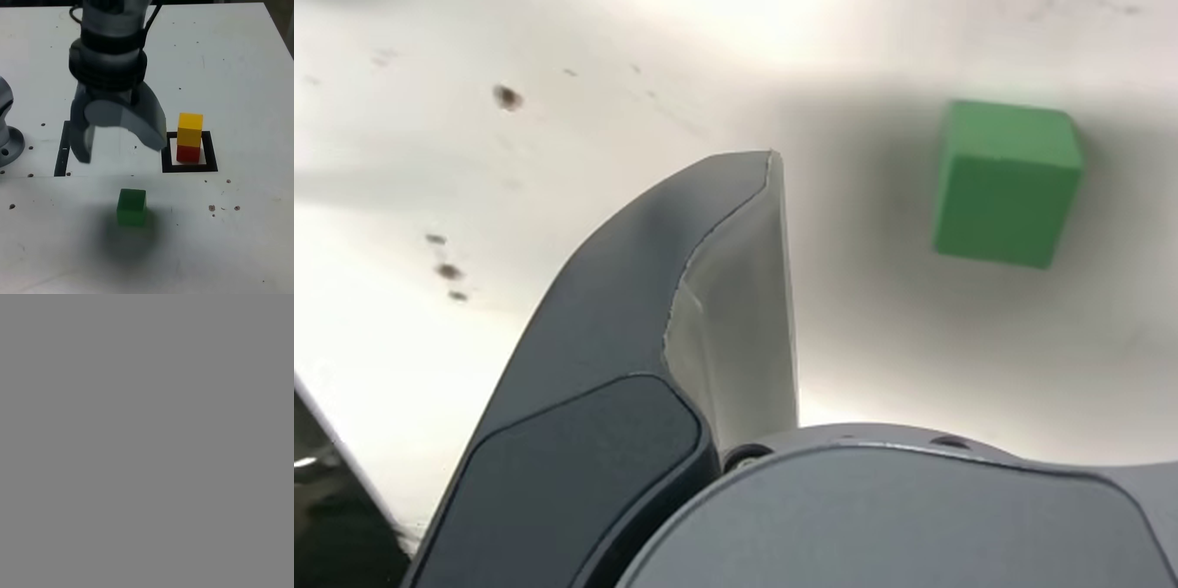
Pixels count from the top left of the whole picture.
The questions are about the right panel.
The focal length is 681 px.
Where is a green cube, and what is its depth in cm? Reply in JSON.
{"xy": [1005, 179], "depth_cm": 20.8}
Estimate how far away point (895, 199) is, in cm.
26.7
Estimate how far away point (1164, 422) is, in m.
0.30
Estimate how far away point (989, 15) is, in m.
0.22
